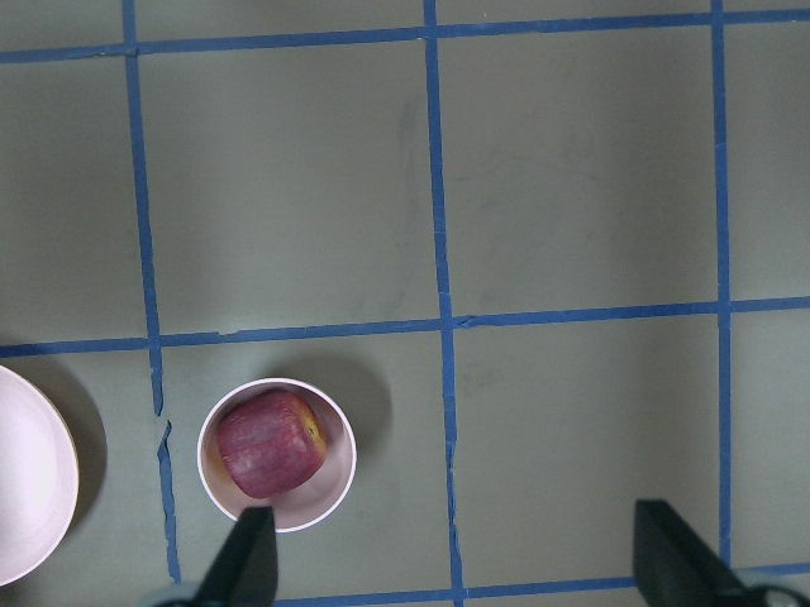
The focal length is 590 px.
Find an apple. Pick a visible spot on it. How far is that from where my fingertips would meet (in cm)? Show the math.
Where the fingertips would meet: pixel (451, 516), depth: about 16.0 cm
Apple: pixel (271, 439), depth: about 43.4 cm
Forward = object depth - fingertip depth = 43.4 - 16.0 = 27.4 cm
Right of the fingertips: about -11.2 cm
Down from the fingertips: about 4.1 cm
Total distance = sqrt(forward^2 + right^2 + down^2) = sqrt(27.4^2 + (-11.2)^2 + 4.1^2) = 29.9 cm
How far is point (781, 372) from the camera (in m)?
0.500
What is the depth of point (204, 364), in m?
0.490
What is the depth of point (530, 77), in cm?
47.5
